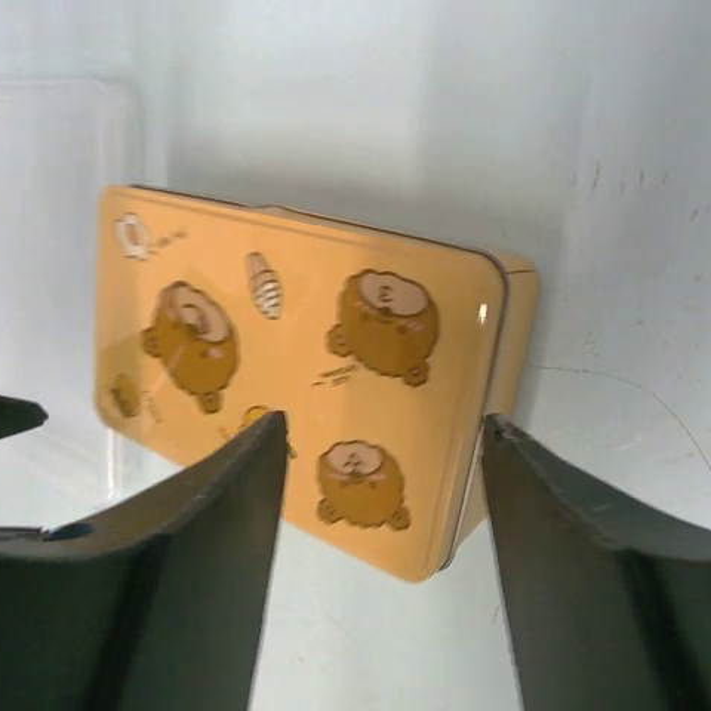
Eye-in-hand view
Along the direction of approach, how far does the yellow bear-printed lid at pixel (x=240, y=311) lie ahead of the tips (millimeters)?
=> Something like 69 mm.
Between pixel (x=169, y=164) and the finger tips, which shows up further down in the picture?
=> The finger tips are further down in the picture.
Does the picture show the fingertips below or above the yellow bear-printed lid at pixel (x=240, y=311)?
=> In the picture, the fingertips are below the yellow bear-printed lid at pixel (x=240, y=311).
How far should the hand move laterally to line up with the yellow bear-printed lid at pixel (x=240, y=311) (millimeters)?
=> Close to 54 mm to the left.
